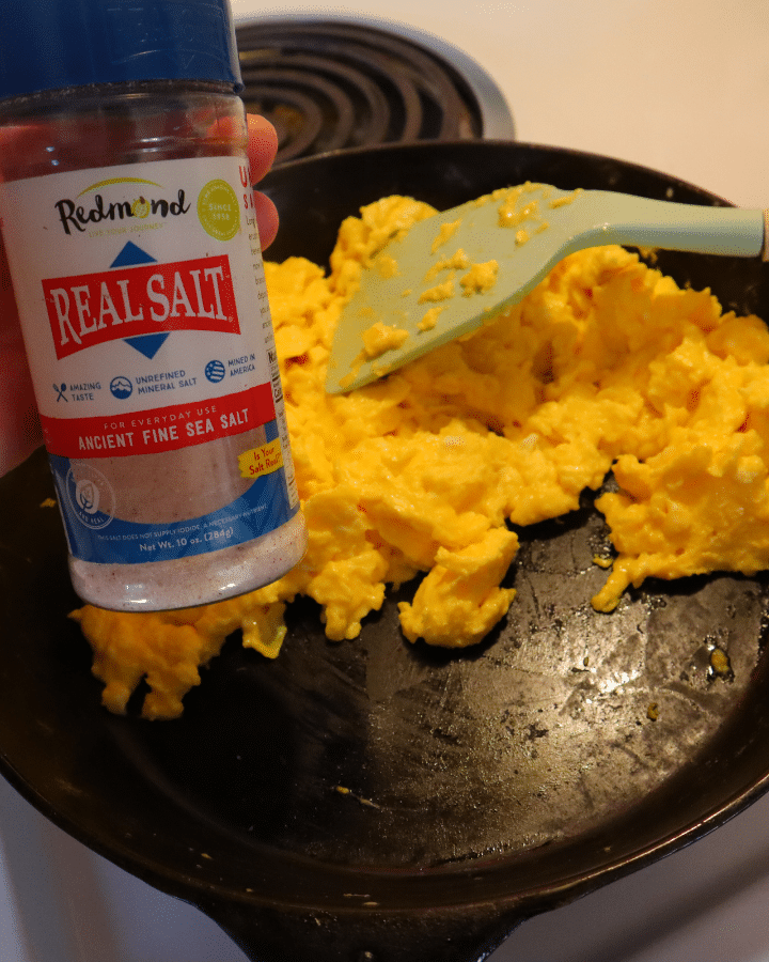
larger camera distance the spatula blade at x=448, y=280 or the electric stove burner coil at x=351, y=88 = The electric stove burner coil
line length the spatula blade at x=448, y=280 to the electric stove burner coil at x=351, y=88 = 174 mm
